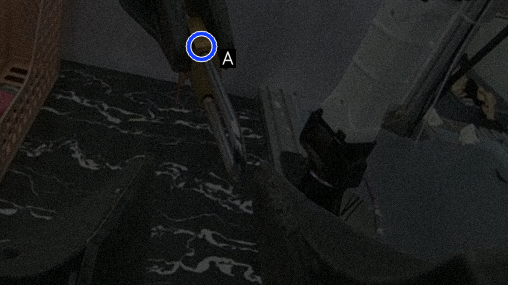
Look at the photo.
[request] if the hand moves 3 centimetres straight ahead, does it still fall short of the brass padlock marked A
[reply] Yes.
